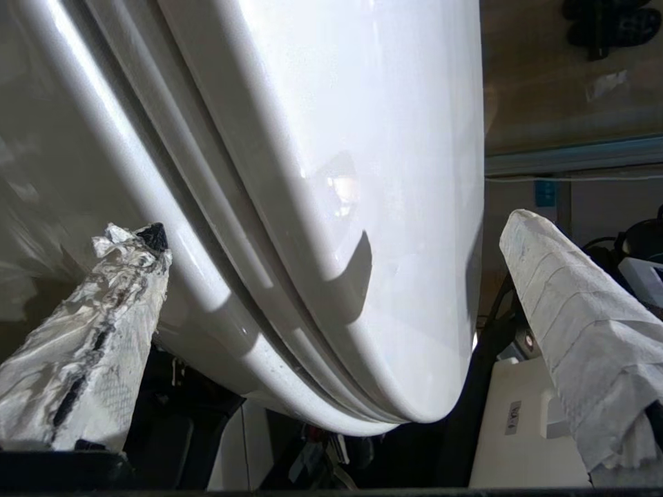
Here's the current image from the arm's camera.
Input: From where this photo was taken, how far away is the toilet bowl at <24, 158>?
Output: Around 12.9 cm.
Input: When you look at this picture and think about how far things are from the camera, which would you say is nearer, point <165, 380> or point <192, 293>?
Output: Point <192, 293>.
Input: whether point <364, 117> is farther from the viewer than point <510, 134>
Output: No.
